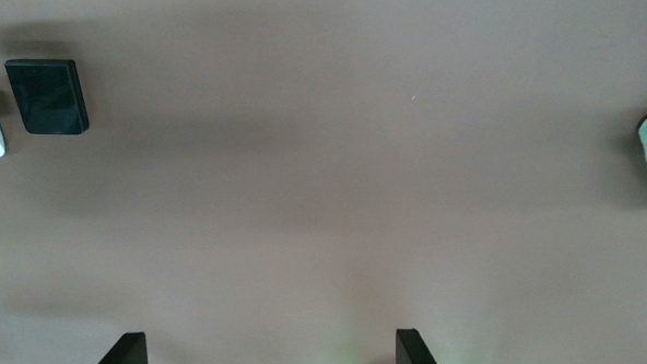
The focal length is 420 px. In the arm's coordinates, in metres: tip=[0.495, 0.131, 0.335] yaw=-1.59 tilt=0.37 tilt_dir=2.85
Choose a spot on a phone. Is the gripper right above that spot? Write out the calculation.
Phone: at (46, 94)
Going straight down, the gripper lands at: (319, 97)
Gap right in the picture ≈ -0.301 m
Gap up in the picture ≈ 0.005 m
Picture right, in the arm's axes = (cos(yaw), sin(yaw)) = (cos(-1.59), sin(-1.59)) = (-0.019, -1.000)
Picture up, in the arm's axes = (-sin(yaw), cos(yaw)) = (1.000, -0.019)
Move = gap right · picture right + gap up · picture up = -0.301 · (-0.019, -1.000) + 0.005 · (1.000, -0.019) = (0.011, 0.301) m
New position = tip + move = (0.495, 0.131) + (0.011, 0.301) = (0.506, 0.432) m
Distance to move = √(0.011² + 0.301²) = 0.301 m
Lined up (within 0.02 m)? 0.301 ≥ 0.02, so no
